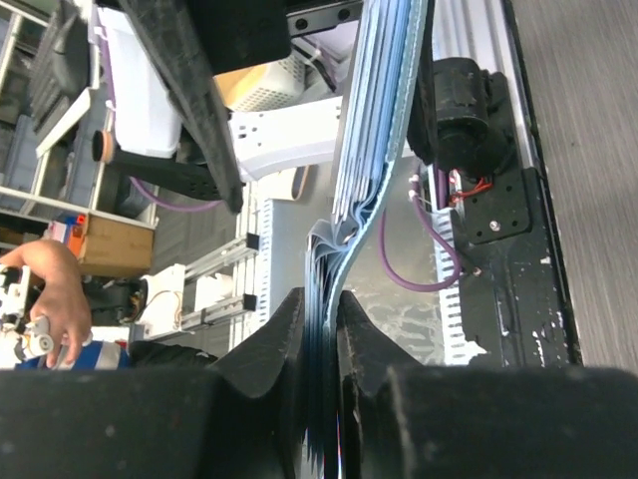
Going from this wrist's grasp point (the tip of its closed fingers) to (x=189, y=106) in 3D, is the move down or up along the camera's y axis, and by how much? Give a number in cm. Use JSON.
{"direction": "up", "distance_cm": 6.4}

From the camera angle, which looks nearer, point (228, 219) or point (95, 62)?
point (95, 62)

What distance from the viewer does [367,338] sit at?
9.6 cm

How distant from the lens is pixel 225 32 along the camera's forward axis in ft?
0.600

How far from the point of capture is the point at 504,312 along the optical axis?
0.431 metres

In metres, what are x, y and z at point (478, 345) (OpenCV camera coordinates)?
(0.167, 0.111, 0.443)

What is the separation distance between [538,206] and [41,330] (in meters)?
0.832

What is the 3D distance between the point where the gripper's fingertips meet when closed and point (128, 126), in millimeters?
312

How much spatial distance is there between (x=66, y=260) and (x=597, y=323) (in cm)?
97.5

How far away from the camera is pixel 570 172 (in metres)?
0.416

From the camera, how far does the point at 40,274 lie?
89.2 cm

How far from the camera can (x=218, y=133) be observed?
146mm

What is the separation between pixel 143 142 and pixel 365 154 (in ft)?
1.128

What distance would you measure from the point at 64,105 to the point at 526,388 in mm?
693

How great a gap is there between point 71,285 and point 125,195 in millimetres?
2978

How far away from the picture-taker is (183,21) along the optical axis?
0.457ft

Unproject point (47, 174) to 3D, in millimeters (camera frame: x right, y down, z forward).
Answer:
(-2007, -482, 3215)

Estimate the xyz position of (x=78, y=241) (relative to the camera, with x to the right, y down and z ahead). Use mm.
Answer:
(-1787, 19, 3227)

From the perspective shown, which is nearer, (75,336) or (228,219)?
(75,336)

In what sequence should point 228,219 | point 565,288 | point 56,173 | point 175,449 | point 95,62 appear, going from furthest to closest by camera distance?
1. point 56,173
2. point 228,219
3. point 95,62
4. point 565,288
5. point 175,449

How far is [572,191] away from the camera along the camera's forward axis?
41.1cm

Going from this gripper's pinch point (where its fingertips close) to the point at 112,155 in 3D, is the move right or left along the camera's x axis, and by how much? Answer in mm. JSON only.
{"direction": "left", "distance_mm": 197}

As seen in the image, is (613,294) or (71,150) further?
(71,150)

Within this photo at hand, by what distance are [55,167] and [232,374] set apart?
3.792m

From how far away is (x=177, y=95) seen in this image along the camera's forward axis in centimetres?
14.6

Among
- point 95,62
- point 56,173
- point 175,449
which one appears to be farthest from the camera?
point 56,173

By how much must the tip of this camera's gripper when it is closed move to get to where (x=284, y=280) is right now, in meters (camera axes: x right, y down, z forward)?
(-0.058, 0.050, 0.578)
